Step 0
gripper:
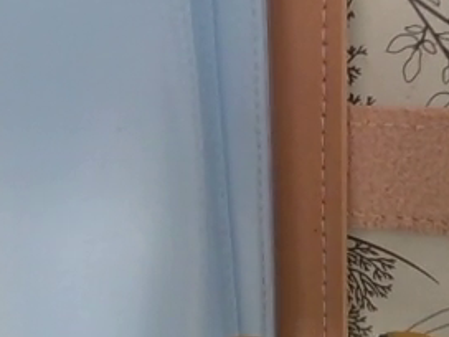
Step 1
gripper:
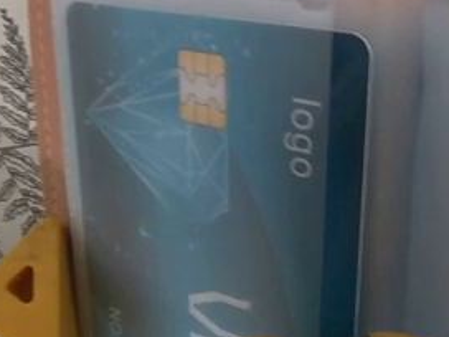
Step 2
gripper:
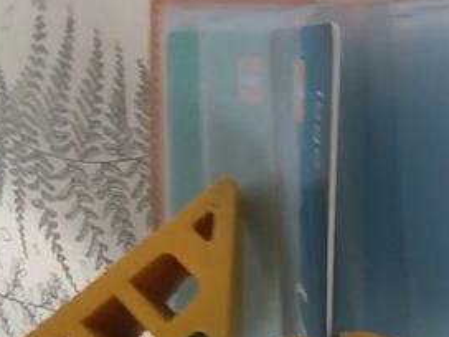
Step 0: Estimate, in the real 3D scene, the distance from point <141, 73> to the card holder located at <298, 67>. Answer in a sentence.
distance from point <141, 73> to the card holder located at <298, 67> is roughly 2.7 centimeters
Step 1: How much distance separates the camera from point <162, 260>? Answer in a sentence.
Point <162, 260> lies at roughly 11.4 centimeters from the camera.
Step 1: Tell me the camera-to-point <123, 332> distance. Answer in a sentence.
Relative to the camera, point <123, 332> sits at a depth of 12.6 centimeters.
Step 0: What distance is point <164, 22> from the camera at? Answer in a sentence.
From the lens, point <164, 22> is about 10.9 centimeters away.
